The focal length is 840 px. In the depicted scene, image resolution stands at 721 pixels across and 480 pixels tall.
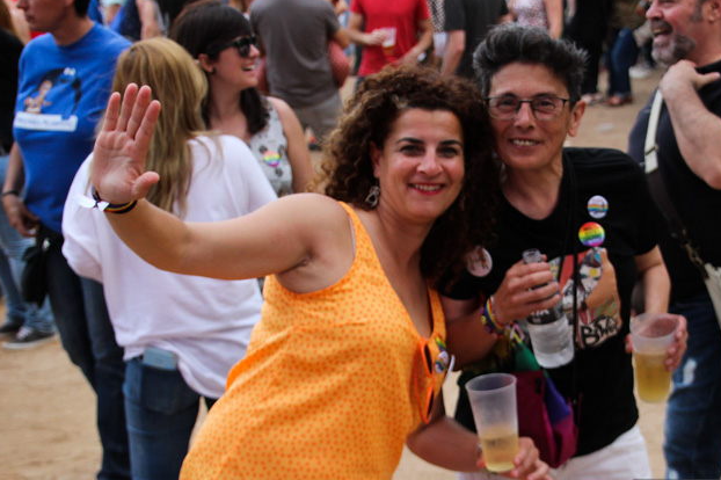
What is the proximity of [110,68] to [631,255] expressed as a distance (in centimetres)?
231

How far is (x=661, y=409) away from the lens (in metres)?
4.25

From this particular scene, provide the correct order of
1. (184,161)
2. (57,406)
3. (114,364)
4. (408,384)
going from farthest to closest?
(57,406)
(114,364)
(184,161)
(408,384)

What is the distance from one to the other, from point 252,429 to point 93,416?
10.8 feet

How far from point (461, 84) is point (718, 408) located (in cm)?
148

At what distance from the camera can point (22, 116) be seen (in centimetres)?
353

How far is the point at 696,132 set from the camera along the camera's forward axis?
2.54 m

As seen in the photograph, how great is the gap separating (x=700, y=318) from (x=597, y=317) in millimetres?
737

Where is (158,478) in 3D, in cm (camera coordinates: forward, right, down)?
(268, -64, 75)

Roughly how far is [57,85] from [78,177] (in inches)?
35.4

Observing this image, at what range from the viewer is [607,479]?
226 cm

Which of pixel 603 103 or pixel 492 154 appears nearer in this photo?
pixel 492 154

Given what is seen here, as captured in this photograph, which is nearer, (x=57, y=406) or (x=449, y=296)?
(x=449, y=296)

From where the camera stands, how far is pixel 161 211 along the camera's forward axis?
1743 mm

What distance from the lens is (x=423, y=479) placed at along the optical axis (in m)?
3.89

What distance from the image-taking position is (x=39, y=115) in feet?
11.5

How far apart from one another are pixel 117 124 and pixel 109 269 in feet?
3.77

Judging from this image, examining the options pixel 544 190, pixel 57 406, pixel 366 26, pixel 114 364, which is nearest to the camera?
pixel 544 190

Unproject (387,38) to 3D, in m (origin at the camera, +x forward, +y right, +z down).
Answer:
(7.12, 0.23, -1.72)

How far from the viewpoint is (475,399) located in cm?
199

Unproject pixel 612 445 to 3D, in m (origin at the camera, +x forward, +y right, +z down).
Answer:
(2.28, 0.69, 0.57)

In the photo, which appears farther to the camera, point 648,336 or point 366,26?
point 366,26

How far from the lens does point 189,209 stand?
2.68m
